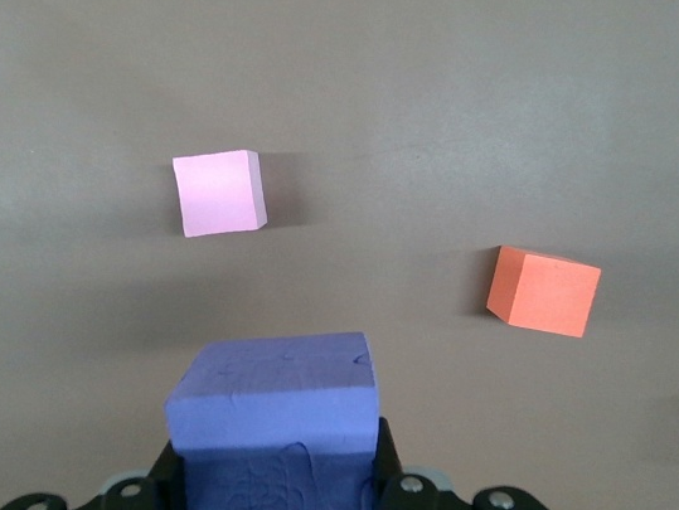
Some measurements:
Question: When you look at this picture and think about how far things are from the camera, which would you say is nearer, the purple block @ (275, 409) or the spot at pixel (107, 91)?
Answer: The purple block @ (275, 409)

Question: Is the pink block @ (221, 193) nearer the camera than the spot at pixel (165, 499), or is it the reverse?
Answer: The spot at pixel (165, 499)

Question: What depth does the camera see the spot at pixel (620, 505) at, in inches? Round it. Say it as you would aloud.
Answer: Nineteen inches

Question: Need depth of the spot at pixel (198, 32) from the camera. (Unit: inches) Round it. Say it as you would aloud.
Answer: Sixteen inches

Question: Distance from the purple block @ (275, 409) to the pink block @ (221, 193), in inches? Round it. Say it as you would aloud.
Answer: Eleven inches

